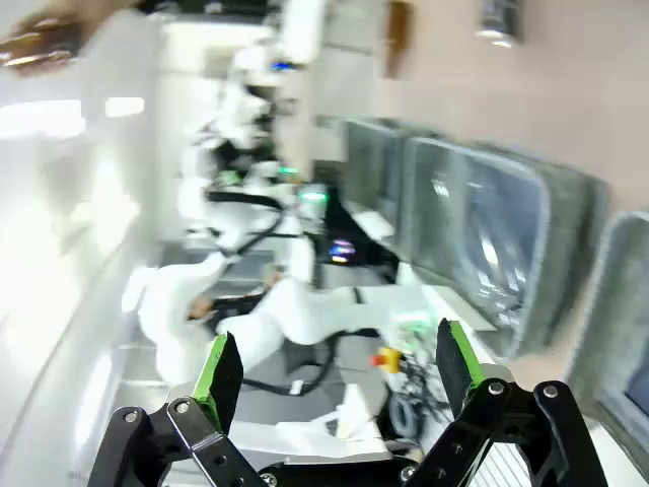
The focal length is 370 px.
<question>Estimate how far from the lens the black can at x=499, y=20 is. Give it in millimetres. Just the number.</question>
<answer>397</answer>
<question>Estimate the real-world distance between the black can at x=499, y=20 and the surface at x=380, y=358. Give it in millimetres. Just the number.</question>
<answer>940</answer>
<question>Checking: how far is the surface at x=524, y=329 from the surface at x=397, y=124? Give it in millimetres. Just the number.</question>
<answer>613</answer>
<question>i need the depth for the surface at x=105, y=242
Give it in millimetres. Just the number.</question>
<answer>3193</answer>
<question>Can you measure the surface at x=189, y=96 to the surface at x=474, y=145? Give it in millimetres. Just the number.</question>
<answer>5347</answer>
